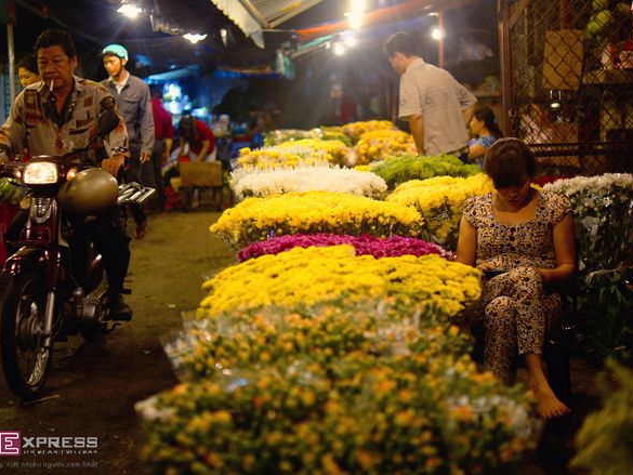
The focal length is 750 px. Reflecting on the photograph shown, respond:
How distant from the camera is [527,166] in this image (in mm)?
4150

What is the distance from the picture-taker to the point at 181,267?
9649 millimetres

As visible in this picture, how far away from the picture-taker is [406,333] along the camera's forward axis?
233 cm

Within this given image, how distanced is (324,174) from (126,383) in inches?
82.7

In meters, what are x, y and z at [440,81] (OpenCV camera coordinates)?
(1.29, -1.62, 7.81)

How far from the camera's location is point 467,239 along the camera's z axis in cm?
437

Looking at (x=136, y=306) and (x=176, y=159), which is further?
(x=176, y=159)

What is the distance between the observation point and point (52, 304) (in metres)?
5.01

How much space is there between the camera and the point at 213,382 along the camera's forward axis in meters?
2.13

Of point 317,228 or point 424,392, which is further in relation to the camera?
point 317,228

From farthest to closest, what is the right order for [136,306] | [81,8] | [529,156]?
1. [81,8]
2. [136,306]
3. [529,156]

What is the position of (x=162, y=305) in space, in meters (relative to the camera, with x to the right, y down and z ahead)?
(-1.55, 0.69, 7.60)

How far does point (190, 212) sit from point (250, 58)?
422 cm

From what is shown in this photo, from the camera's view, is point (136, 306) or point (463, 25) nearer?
point (136, 306)

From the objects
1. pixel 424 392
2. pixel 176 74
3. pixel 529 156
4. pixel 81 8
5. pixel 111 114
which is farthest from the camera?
pixel 176 74

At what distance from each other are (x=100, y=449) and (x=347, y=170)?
294 cm

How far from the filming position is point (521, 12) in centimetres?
584

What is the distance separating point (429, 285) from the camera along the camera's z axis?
2965 mm

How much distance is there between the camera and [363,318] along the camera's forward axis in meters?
2.42

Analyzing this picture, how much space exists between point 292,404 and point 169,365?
3.78 meters

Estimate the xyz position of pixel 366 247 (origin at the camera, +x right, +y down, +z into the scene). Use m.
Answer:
(0.25, 0.05, 3.76)

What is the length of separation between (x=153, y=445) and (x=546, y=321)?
2.57 metres

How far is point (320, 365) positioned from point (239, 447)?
406 mm
